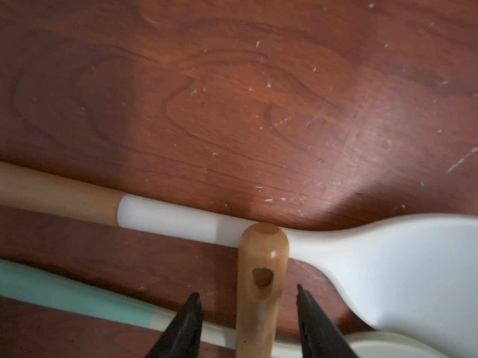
Query: sideways move needed to align with the teal handle at (x=28, y=285)? Measure in centimeters.
Result: 13.7 centimeters left
Query: how far in front of the tool tip is the teal handle at (x=28, y=285), along the approach
Measure in centimeters.
Result: 2.1 centimeters
Query: Could you estimate how far the spatula at (x=438, y=277) is from the fingertips of the gripper? Measure in centimeters.
Result: 10.4 centimeters
